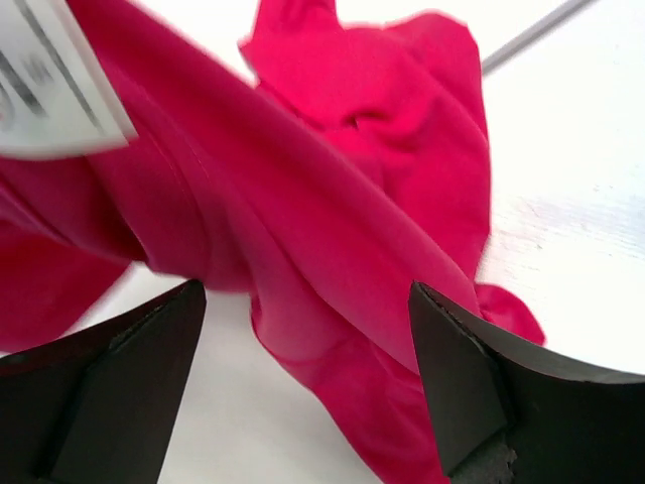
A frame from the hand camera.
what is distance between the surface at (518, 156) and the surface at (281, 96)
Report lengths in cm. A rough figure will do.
About 19 centimetres.

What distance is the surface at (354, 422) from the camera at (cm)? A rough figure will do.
About 28 centimetres.

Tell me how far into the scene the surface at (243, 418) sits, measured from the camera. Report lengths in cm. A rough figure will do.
About 32 centimetres.

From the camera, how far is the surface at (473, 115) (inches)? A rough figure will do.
About 11 inches.

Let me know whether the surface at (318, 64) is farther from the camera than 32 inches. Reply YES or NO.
NO.

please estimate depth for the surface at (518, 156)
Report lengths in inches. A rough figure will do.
About 11 inches.

